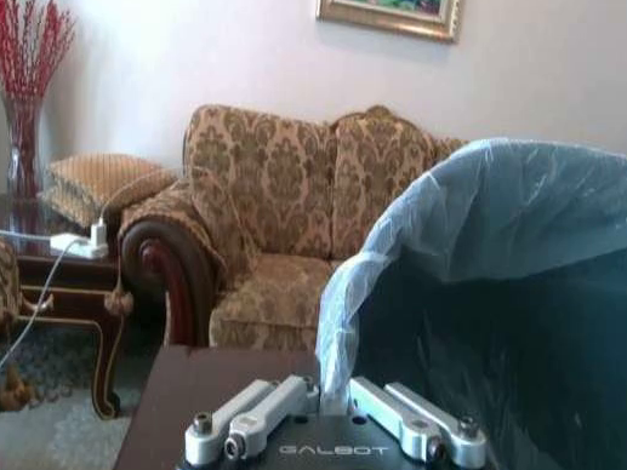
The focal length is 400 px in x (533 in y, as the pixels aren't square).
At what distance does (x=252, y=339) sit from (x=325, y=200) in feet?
2.631

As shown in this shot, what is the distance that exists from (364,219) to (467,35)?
3.651ft

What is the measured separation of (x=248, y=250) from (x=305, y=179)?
49.2 centimetres

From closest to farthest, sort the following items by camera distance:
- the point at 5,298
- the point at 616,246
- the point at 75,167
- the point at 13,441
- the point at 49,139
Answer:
the point at 616,246
the point at 5,298
the point at 13,441
the point at 75,167
the point at 49,139

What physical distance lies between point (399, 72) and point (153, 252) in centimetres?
163.7

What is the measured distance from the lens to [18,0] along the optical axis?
1.987 meters

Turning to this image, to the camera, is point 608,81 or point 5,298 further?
point 608,81

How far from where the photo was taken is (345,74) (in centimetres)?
229.9

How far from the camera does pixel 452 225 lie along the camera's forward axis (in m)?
0.282

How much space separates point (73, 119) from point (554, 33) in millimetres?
2817

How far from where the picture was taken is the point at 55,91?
2.071 m

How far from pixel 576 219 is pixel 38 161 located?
230.9 cm

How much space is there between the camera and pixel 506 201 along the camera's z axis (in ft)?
0.918

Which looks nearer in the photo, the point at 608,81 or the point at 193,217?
the point at 193,217

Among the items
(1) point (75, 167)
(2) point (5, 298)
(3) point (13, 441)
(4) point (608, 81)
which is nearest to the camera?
(2) point (5, 298)

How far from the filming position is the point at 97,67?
2.087m

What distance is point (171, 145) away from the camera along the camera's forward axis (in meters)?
2.200

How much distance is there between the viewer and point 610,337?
0.910ft

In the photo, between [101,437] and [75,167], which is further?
[75,167]

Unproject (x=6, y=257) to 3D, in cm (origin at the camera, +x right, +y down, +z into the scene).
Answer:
(-76.9, 4.2, 95.7)

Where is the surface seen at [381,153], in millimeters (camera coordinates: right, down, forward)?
(351, -321, 2087)

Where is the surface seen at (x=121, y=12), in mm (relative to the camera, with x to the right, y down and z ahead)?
(-1021, -888, 2068)

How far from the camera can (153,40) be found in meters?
2.112
